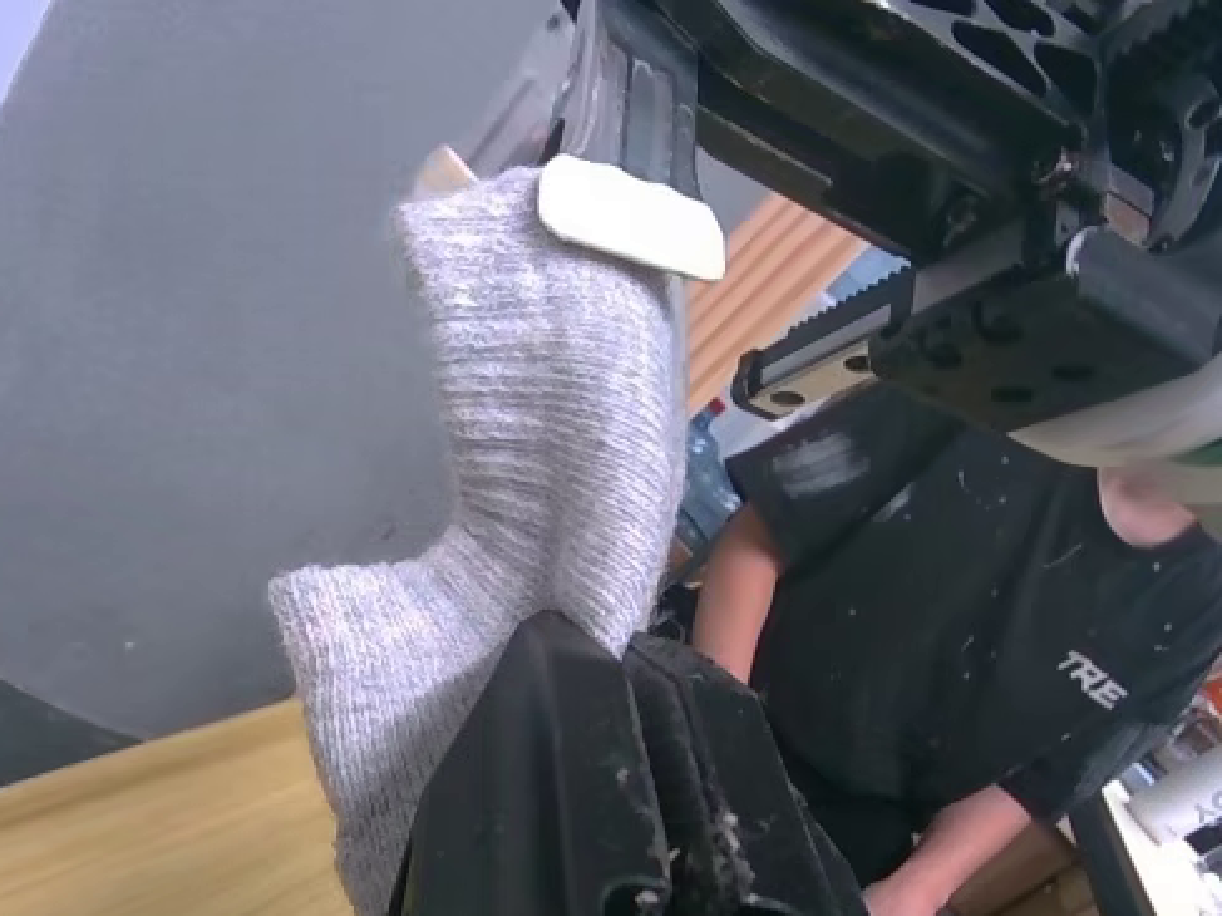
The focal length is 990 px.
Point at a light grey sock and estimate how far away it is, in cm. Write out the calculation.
Location: (555, 340)
Endpoints: (355, 908), (578, 250)
Size in the image = sqrt((578 - 355)^2 + (908 - 250)^2) = 695 px
Physical size: about 7.2 cm
Distance = focal length * physical size / size in the image = 990 * 7.2 / 695 = 10.3 cm
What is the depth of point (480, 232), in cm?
10.4
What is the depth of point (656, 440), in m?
0.101
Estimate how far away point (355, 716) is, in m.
0.100
